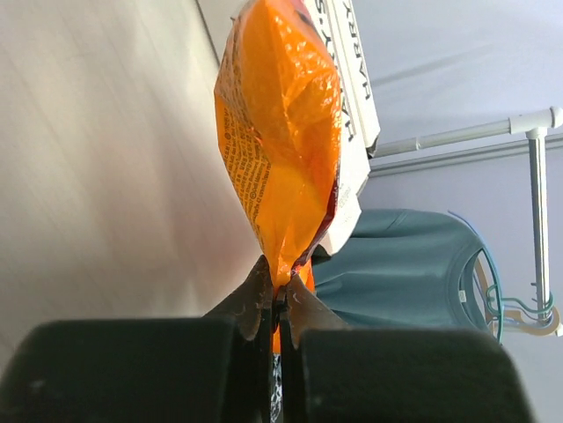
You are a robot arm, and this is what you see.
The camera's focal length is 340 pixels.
Prompt: Work out how far point (476, 166) is from the camera's viewpoint. [cm] Just the number.
Response: 94.1

Prompt: From the camera, how far is point (401, 29) (cm)? Just the number.
Response: 48.4

Prompt: What's the distance to point (521, 195) from the camera position (cm)? Just the number.
Response: 88.1

Prompt: Work out how far point (291, 171) is from the camera's viewpoint. [cm] Just the number.
Response: 9.3

Prompt: Check whether the distance from the camera to point (223, 35) exceeds 32 centimeters.
Response: No

Prompt: What is the depth value of point (254, 315) (cm)? Just the number.
Response: 8.4

